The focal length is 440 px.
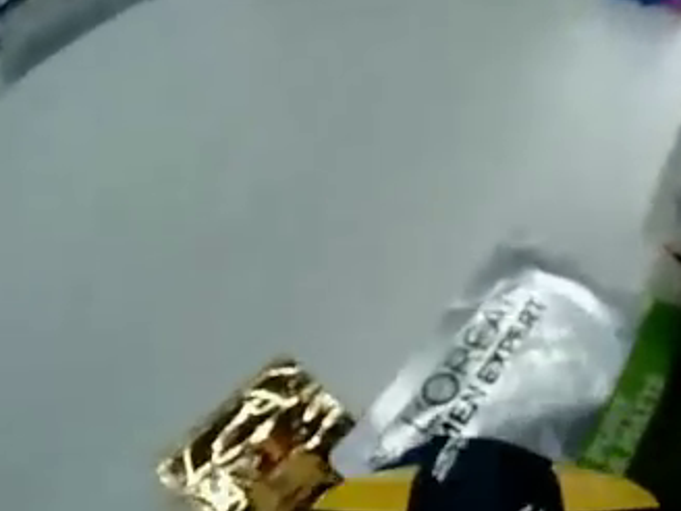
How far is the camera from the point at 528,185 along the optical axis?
19.4 cm

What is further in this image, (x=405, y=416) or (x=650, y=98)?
(x=650, y=98)

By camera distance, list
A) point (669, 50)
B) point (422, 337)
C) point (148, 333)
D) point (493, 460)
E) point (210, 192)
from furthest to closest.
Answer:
point (669, 50) > point (210, 192) > point (148, 333) > point (422, 337) > point (493, 460)

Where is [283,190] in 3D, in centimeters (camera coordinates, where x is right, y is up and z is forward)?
(-3.0, 3.2, 22.0)

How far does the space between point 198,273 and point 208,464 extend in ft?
0.285

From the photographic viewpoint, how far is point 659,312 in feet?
0.429

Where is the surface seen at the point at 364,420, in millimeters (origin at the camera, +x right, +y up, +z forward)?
(6, -52, 133)

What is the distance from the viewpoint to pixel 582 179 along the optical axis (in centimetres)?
19.2

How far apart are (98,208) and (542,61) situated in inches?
12.91

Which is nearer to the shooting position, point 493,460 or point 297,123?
point 493,460

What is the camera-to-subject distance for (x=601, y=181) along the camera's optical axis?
0.189 m

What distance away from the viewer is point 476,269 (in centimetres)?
16.6

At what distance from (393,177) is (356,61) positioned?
15.6 centimetres

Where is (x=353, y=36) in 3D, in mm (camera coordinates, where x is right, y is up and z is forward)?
(1, 194, 362)

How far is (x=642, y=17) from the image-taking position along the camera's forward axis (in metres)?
0.379

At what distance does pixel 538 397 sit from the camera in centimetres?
12.4

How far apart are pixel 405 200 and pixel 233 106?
167 mm

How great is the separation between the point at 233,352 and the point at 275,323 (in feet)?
0.065

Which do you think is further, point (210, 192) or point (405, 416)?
point (210, 192)

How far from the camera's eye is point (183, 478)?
130mm

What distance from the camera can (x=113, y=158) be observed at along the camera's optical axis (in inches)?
11.31

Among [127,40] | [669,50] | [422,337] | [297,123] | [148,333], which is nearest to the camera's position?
[422,337]

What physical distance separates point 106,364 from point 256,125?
16.9cm
